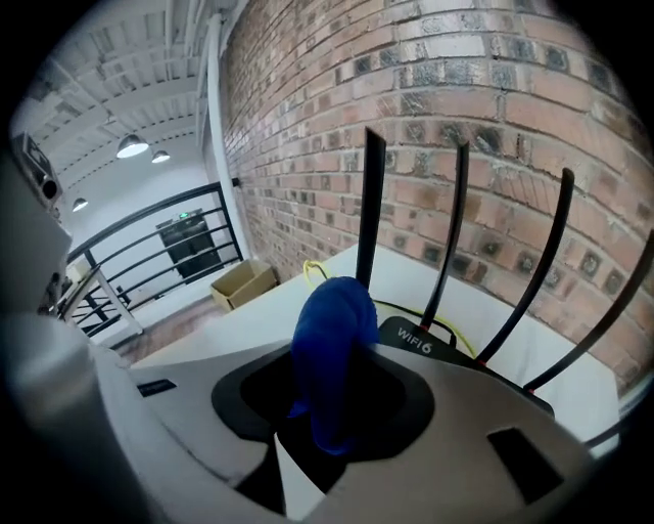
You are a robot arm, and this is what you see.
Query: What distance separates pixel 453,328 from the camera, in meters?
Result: 0.186 m.
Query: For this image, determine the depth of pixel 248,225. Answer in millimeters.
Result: 1519 mm.
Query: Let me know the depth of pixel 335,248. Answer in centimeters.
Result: 56.3 cm.
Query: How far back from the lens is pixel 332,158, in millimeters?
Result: 404 mm.
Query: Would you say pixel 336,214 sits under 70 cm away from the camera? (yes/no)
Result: Yes.
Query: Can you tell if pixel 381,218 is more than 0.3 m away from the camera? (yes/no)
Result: Yes.
